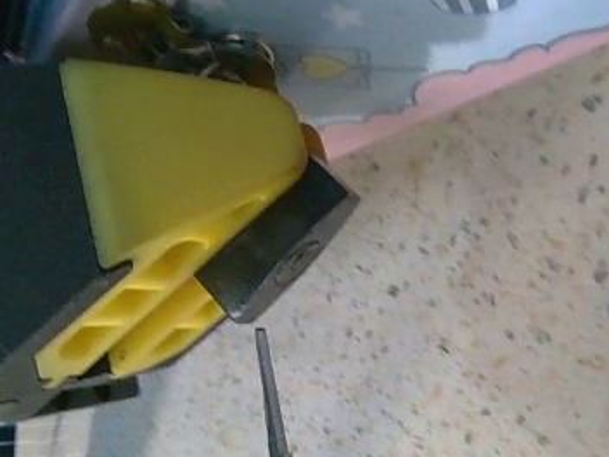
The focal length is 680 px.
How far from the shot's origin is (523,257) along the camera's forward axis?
14.8cm

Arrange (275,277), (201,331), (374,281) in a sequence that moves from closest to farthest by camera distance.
(275,277), (201,331), (374,281)

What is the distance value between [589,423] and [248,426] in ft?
0.47

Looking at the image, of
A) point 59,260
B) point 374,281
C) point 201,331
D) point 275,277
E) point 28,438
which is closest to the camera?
point 59,260

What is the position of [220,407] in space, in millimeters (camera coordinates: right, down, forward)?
(-34, 72, 267)

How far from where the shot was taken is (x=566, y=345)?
0.447 ft

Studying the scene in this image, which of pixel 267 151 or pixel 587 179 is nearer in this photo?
pixel 267 151

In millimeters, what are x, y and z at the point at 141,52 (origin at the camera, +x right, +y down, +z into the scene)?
(-30, -32, 125)

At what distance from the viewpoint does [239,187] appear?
11.1cm

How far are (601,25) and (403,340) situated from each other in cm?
8.9

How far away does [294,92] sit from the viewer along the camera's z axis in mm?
150

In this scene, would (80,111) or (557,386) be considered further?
(557,386)

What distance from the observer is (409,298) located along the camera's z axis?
0.18m

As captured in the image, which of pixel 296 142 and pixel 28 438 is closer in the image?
pixel 296 142

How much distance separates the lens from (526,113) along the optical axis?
15.1 cm

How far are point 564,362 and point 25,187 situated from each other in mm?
107

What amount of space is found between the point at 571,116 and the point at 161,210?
88 millimetres

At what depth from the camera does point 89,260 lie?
101 mm

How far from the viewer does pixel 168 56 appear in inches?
4.95

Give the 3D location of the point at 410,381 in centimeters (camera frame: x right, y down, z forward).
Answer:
(2.8, 4.0, 17.4)

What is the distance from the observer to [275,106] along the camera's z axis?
0.12 m

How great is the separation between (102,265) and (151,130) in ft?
0.08

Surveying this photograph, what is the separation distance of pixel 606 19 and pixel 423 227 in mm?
68
